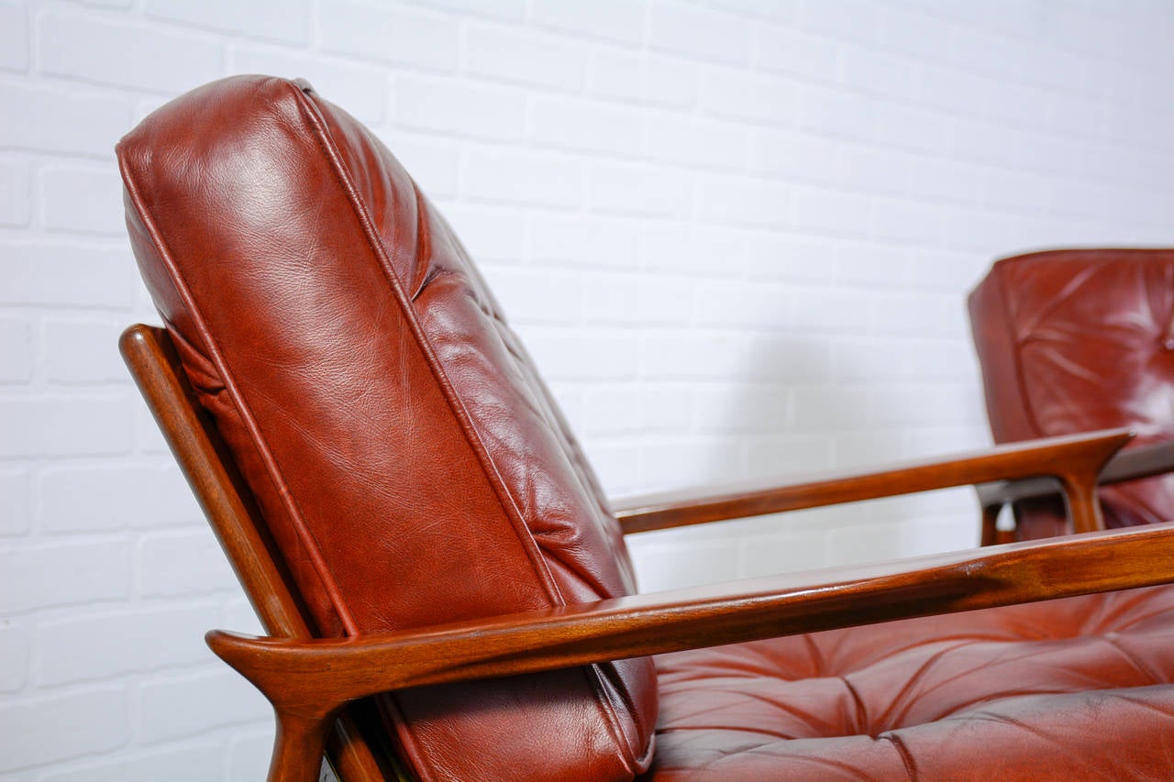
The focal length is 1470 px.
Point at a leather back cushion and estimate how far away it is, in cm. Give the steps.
Pixel: (382, 414)
Endpoints: (193, 95), (593, 776)
Size in the image = sqrt((593 - 193)^2 + (776 - 95)^2) = 790 px
True size ≈ 51.6 cm
Depth = focal length * true size / size in the image = 1470 * 51.6 / 790 = 96.0 cm
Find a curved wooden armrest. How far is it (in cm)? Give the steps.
Pixel: (893, 481)
Endpoints: (615, 513), (1130, 439)
Size in the image = sqrt((1130 - 615)^2 + (513 - 439)^2) = 520 px
True size ≈ 48.3 cm
Depth = focal length * true size / size in the image = 1470 * 48.3 / 520 = 136.5 cm
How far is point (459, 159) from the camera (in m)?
1.755
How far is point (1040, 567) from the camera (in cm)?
93.1
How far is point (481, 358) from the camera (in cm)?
99.4
